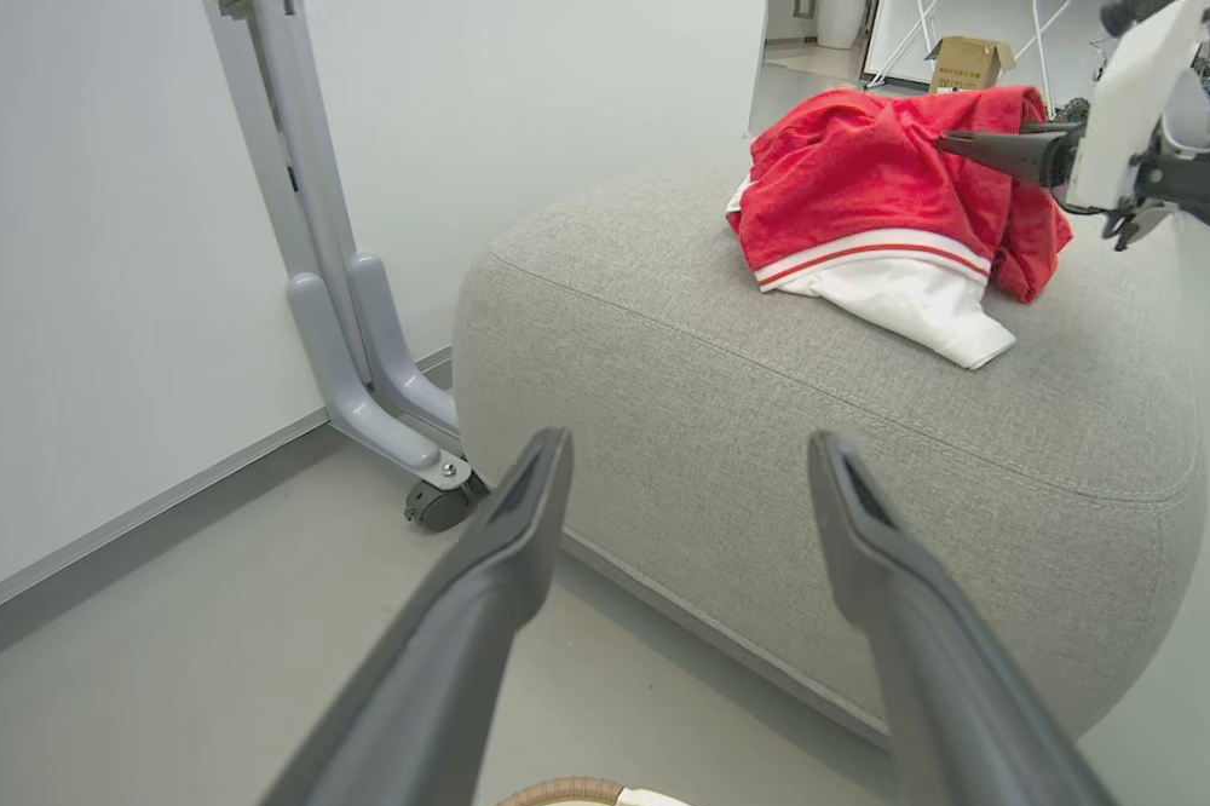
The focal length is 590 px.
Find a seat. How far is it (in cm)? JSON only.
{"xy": [745, 401], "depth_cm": 37.0}
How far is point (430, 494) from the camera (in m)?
0.633
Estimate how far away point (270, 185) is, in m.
0.547
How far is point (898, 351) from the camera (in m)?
0.360
